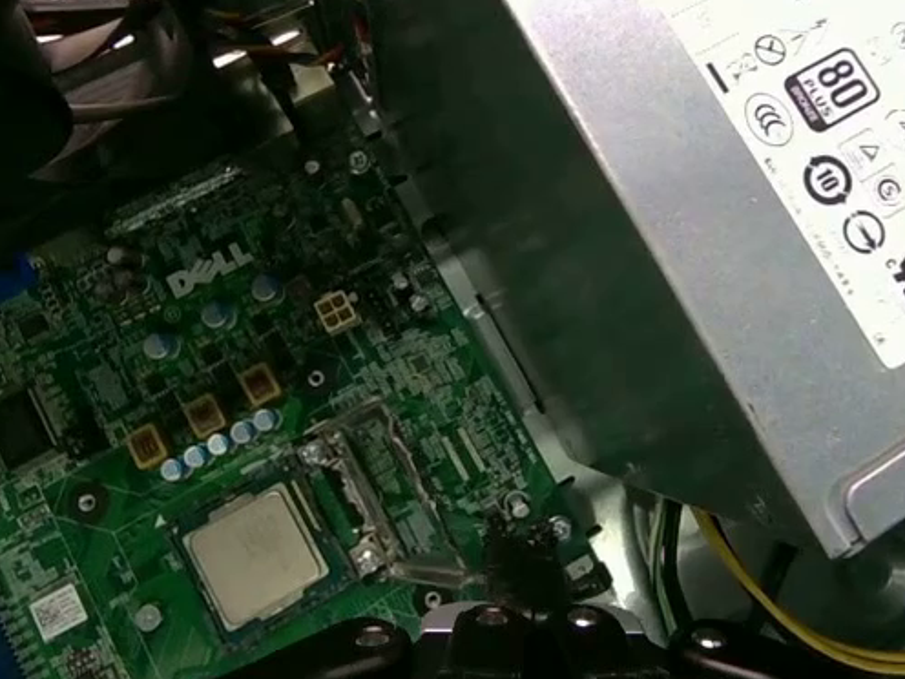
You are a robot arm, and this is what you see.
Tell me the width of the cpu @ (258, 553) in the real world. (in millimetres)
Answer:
32 millimetres
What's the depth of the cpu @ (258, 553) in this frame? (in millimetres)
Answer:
209 millimetres
